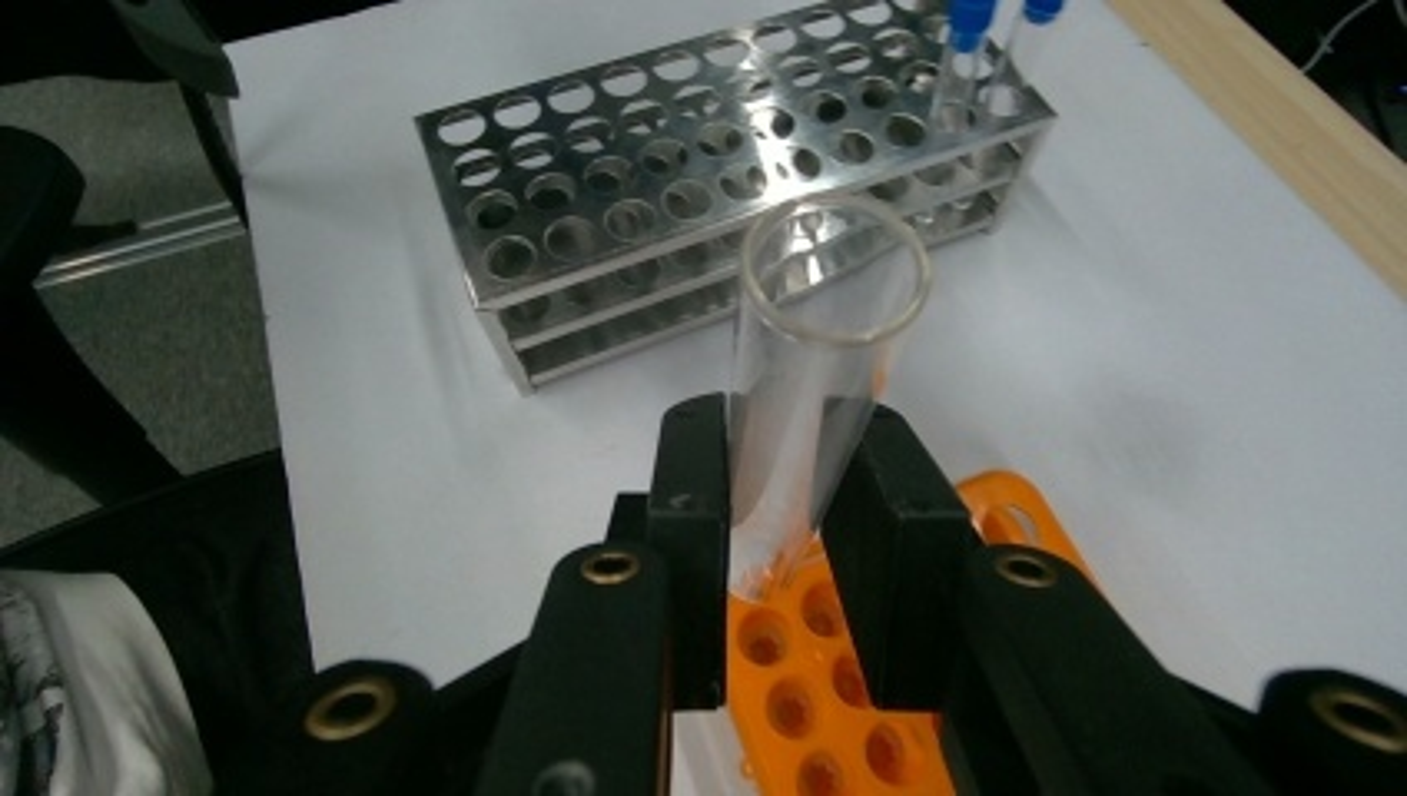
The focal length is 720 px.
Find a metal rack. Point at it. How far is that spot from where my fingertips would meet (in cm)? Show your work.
Where the fingertips would meet: at (760, 439), depth ≈ 11.2 cm
Metal rack: at (608, 170), depth ≈ 28.5 cm
Forward = object depth - fingertip depth = 28.5 - 11.2 = 17.3 cm
Right of the fingertips ≈ -4.6 cm
Down from the fingertips ≈ -9.6 cm
Straight-line distance = √(forward² + right² + down²) = √(17.3² + (-4.6)² + (-9.6)²) = 20.3 cm
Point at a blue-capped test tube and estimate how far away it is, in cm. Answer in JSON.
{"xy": [1003, 94], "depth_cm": 29.6}
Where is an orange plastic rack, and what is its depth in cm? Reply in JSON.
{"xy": [827, 747], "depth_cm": 21.2}
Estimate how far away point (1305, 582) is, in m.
0.280
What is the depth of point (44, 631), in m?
0.343
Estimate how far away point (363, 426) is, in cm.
31.4
